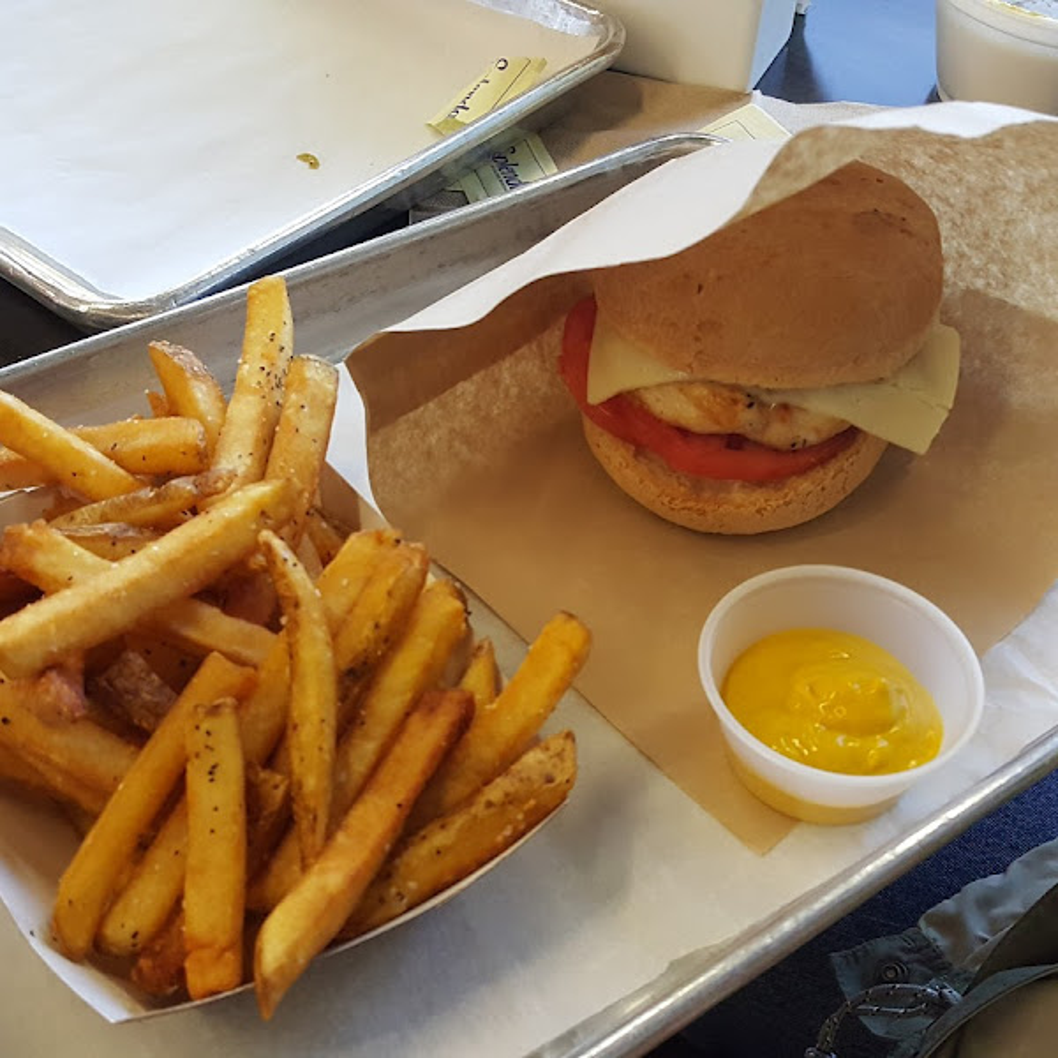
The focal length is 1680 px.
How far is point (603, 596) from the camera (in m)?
0.51
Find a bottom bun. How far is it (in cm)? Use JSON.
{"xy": [734, 494], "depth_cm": 49.8}
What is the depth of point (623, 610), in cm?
50.2
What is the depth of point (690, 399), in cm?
48.2
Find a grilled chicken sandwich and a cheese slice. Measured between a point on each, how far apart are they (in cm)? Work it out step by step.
Grilled chicken sandwich: pixel (767, 357), depth ≈ 47.1 cm
Cheese slice: pixel (856, 404), depth ≈ 48.3 cm
Difference across the image ≈ 3.0 cm
Depth difference = 48.3 − 47.1 = 1.2 cm
Straight-line distance = √(difference across the image² + depth difference²) = √(3.0² + 1.2²) = 3.2 cm
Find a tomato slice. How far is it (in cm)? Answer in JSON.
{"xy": [669, 436], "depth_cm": 49.2}
